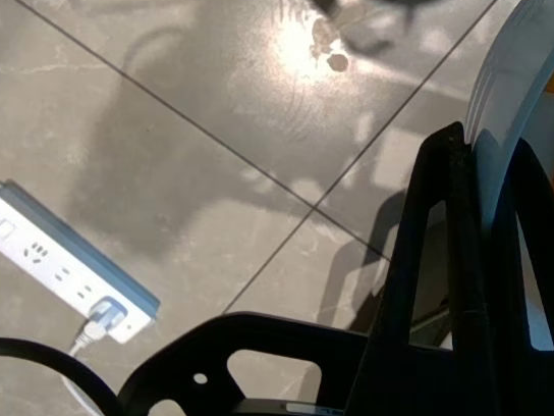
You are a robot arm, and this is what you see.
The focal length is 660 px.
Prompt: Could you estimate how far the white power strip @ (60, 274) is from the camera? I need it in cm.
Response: It's 77.2 cm away.

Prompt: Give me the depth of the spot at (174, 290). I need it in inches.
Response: About 31.3 in.

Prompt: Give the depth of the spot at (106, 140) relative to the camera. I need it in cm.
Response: Around 72.5 cm.

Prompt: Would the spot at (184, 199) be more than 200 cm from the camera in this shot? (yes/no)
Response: no

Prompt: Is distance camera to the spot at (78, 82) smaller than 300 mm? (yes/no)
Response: no

